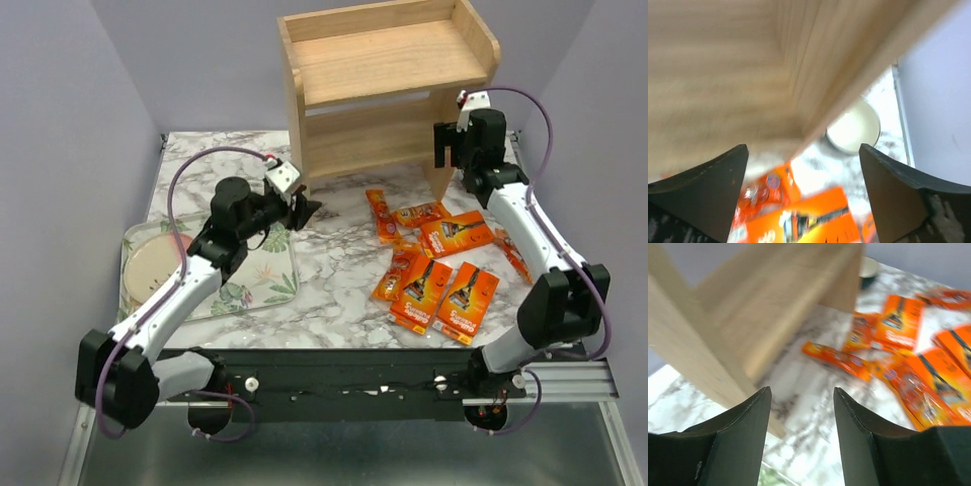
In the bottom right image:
> If you stretched a string from the shelf panel @ x=724, y=344 straight to the point at x=877, y=390, how long would it be?
Around 349 mm
> If you stretched a string from the point at x=948, y=385 straight to the point at x=683, y=268, how long would it be?
Around 628 mm
> If you stretched a string from the point at x=816, y=446 straight to the point at x=790, y=290, how long would it be?
Around 281 mm
> If you stretched a string from the point at x=742, y=398 straight to the point at x=678, y=401, how long would it be?
Around 305 mm
> How far from the camera would you say the shelf panel @ x=724, y=344 is?
Around 166 mm
